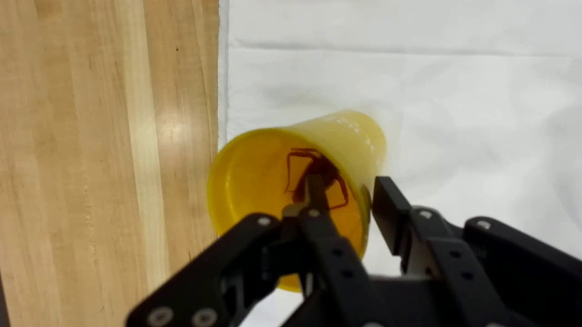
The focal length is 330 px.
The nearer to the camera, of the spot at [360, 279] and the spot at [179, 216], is the spot at [360, 279].
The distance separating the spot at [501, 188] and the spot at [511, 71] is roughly 0.09 m.
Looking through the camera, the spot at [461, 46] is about 0.25 m away.
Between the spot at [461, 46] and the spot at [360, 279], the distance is 0.23 m.
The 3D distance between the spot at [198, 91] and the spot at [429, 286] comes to 0.26 m.
